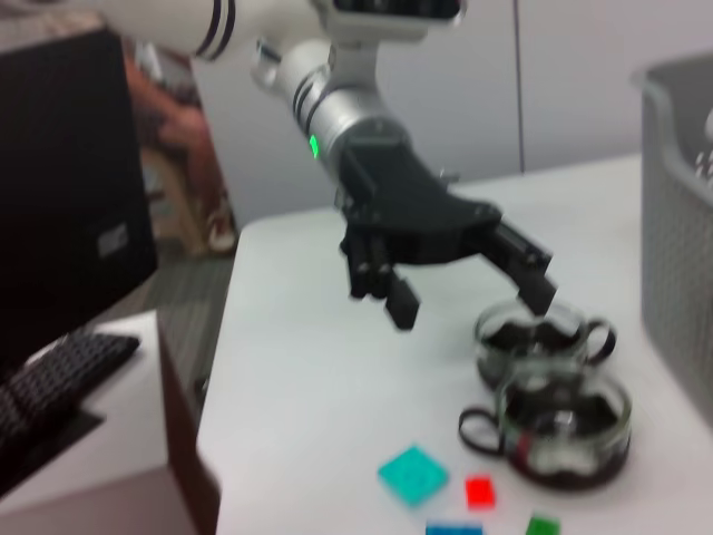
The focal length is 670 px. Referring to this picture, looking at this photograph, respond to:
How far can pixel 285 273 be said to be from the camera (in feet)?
2.222

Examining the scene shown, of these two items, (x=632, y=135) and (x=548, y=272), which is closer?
(x=548, y=272)

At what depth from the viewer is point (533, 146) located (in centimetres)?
83.3

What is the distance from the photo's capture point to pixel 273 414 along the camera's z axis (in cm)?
49.0

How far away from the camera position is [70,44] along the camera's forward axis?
0.751 metres

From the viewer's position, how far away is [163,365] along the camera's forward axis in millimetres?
954

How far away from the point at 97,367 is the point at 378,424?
56.4cm

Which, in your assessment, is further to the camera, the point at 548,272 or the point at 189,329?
the point at 189,329

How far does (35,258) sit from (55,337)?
0.356ft

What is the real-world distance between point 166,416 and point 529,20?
2.084ft

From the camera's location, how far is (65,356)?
929 millimetres

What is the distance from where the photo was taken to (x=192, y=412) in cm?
107.6

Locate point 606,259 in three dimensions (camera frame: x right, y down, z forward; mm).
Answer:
(215, -11, 599)

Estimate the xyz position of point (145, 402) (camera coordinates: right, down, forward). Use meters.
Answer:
(-0.274, 0.166, 0.856)

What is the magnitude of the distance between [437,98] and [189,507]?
569 mm

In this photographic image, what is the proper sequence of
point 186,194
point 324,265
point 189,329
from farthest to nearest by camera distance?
point 186,194
point 189,329
point 324,265

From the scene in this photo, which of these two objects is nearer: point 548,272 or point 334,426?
point 334,426

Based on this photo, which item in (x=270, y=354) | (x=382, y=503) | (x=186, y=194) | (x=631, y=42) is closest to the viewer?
(x=382, y=503)

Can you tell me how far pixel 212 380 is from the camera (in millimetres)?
539

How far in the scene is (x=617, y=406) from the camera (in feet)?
1.293

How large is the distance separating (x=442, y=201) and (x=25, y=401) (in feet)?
2.228

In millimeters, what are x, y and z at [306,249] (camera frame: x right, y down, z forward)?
(-60, -23, 718)

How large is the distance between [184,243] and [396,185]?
2097 mm
